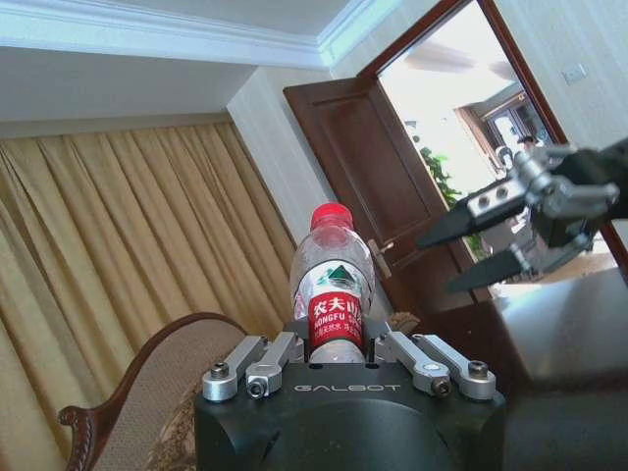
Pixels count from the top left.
The spot at (259, 284) is more remote from the camera than the spot at (192, 333) by 98cm.
The spot at (348, 14) is more remote from the camera than the spot at (569, 104) by 68cm.
The spot at (382, 149) is more remote from the camera than the spot at (40, 233) by 52cm.
